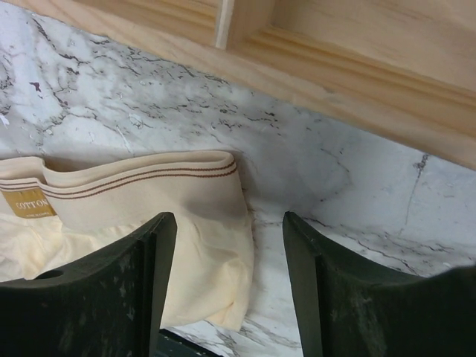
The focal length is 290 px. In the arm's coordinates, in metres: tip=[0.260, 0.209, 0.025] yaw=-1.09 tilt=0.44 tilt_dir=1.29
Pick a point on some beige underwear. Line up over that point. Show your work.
Beige underwear: at (60, 216)
Going straight down, the gripper lands at: (235, 206)
Offset right in the image ≈ -0.121 m
Offset up in the image ≈ -0.027 m
Image right, in the arm's axes = (cos(yaw), sin(yaw)) = (cos(-1.09), sin(-1.09)) = (0.462, -0.887)
Image up, in the arm's axes = (-sin(yaw), cos(yaw)) = (0.887, 0.462)
Move = offset right × image right + offset up × image up = -0.121 × (0.462, -0.887) + (-0.027) × (0.887, 0.462) = (-0.080, 0.095) m
Goal = tip + move = (0.260, 0.209) + (-0.080, 0.095) = (0.180, 0.304) m
Distance to move = √((-0.080)² + 0.095²) = 0.124 m
Lined up before the move (within 0.02 m)? 0.124 ≥ 0.02, so no
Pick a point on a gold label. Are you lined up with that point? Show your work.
Gold label: at (28, 204)
Going straight down, the gripper lands at: (235, 206)
Offset right in the image ≈ -0.150 m
Offset up in the image ≈ -0.024 m
Image right, in the arm's axes = (cos(yaw), sin(yaw)) = (cos(-1.09), sin(-1.09)) = (0.462, -0.887)
Image up, in the arm's axes = (-sin(yaw), cos(yaw)) = (0.887, 0.462)
Move = offset right × image right + offset up × image up = -0.150 × (0.462, -0.887) + (-0.024) × (0.887, 0.462) = (-0.091, 0.122) m
Goal = tip + move = (0.260, 0.209) + (-0.091, 0.122) = (0.169, 0.331) m
Distance to move = √((-0.091)² + 0.122²) = 0.152 m
Lined up (within 0.02 m)? 0.152 ≥ 0.02, so no
